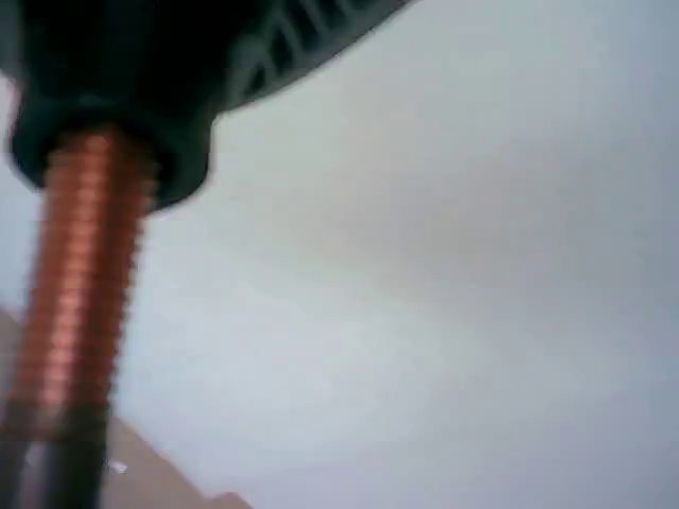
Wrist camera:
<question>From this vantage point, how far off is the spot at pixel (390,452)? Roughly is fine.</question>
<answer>0.23 metres</answer>
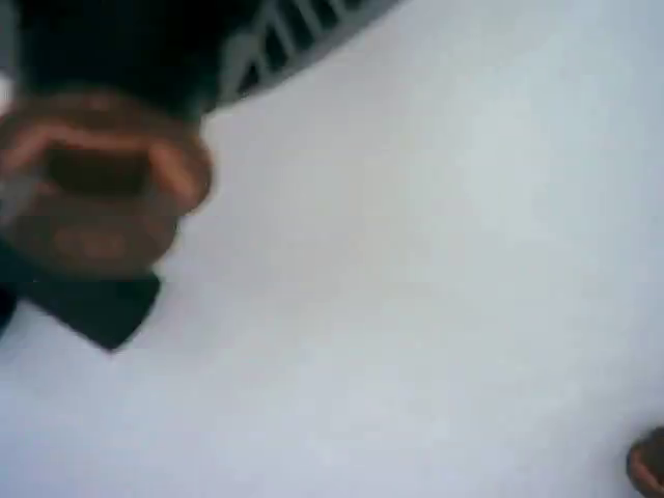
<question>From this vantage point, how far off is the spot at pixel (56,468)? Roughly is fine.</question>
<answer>0.18 metres</answer>
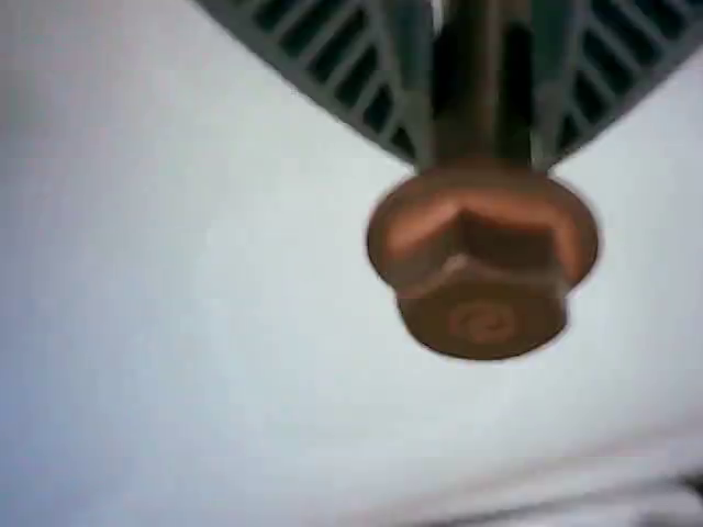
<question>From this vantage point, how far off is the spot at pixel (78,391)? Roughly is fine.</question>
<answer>0.22 metres</answer>
